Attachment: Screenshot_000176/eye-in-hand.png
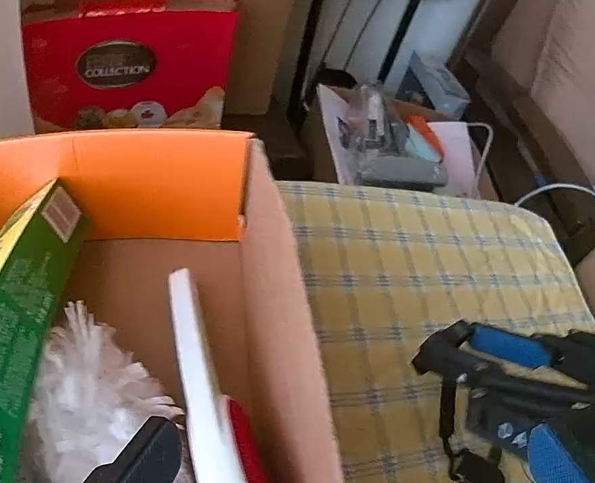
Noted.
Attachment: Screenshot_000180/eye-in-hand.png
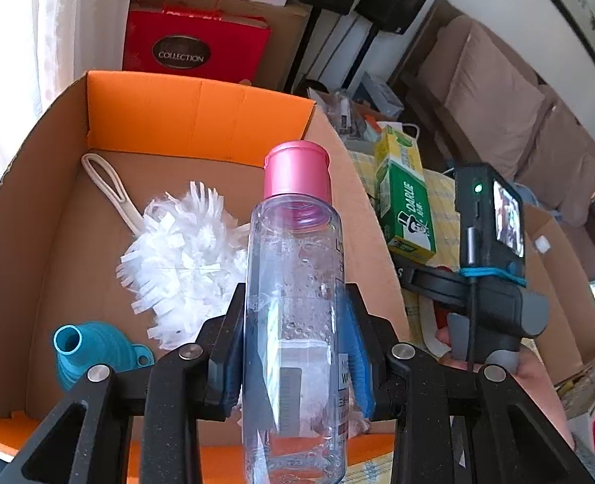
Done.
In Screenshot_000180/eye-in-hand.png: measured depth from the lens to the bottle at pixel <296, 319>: 8.8 centimeters
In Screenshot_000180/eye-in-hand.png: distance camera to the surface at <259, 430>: 7.8 centimeters
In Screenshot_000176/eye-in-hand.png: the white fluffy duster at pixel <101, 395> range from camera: 15.8 centimeters
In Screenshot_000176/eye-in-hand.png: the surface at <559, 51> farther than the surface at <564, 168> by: 15.1 centimeters
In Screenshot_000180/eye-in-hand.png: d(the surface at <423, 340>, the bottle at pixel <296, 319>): 25.1 centimeters
